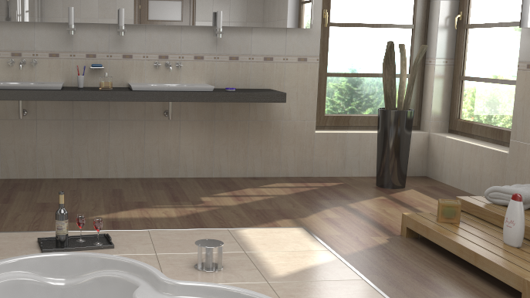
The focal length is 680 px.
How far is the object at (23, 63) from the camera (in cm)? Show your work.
Opposite edges: (8, 63), (37, 63)
True span ≈ 23.9 cm
Apparent span = 37 − 8 = 29 px
Depth = focal length × true span / apparent span = 680 × 23.9 / 29 = 560.4 cm
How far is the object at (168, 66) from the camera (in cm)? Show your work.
Opposite edges: (153, 65), (182, 66)
True span ≈ 24.4 cm
Apparent span = √((182 − 153)² + (66 − 65)²) = 29 px
Depth = focal length × true span / apparent span = 680 × 24.4 / 29 = 572.1 cm
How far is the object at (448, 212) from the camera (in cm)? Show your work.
Opposite edges: (457, 198), (457, 225)
True span ≈ 16.1 cm
Apparent span = 225 − 198 = 27 px
Depth = focal length × true span / apparent span = 680 × 16.1 / 27 = 405.5 cm
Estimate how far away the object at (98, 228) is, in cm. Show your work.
Opposite edges: (97, 217), (97, 244)
True span ≈ 15.5 cm
Apparent span = 244 − 217 = 27 px
Depth = focal length × true span / apparent span = 680 × 15.5 / 27 = 390.4 cm
